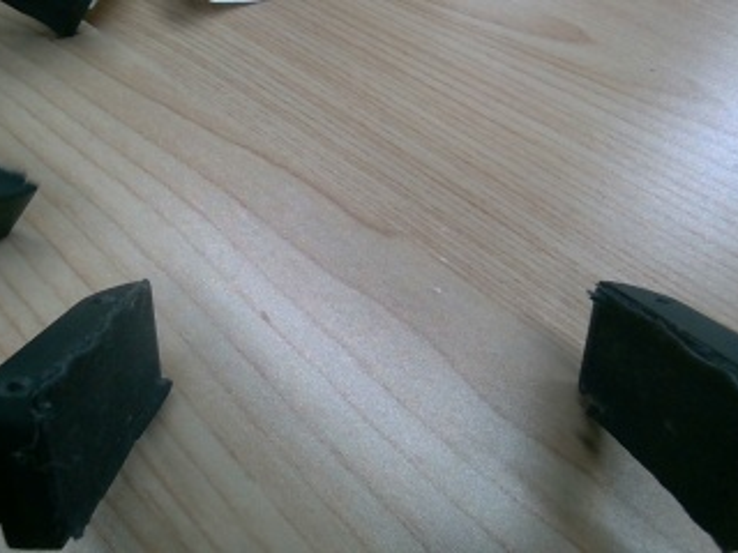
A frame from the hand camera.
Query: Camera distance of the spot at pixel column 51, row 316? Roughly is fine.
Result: Approx. 10 cm
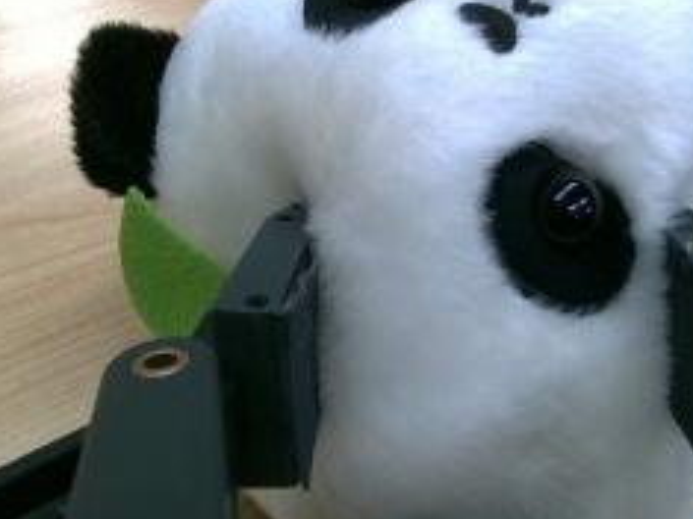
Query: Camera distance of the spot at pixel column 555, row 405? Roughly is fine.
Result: Approx. 8 cm
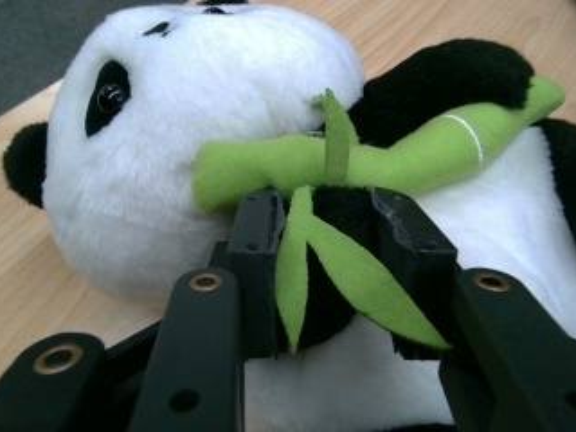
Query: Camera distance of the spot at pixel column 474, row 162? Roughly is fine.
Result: Approx. 11 cm
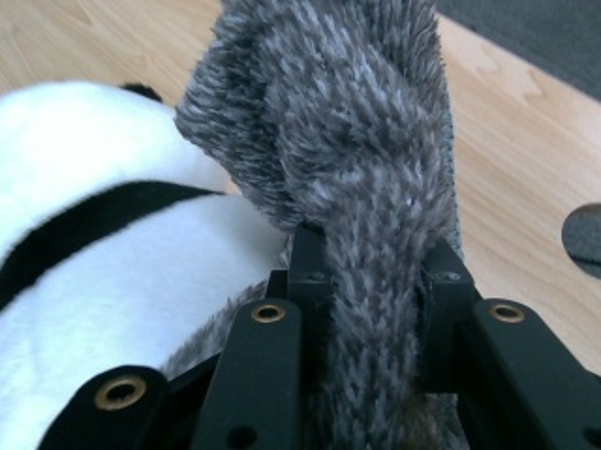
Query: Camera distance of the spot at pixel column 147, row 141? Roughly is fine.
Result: Approx. 18 cm
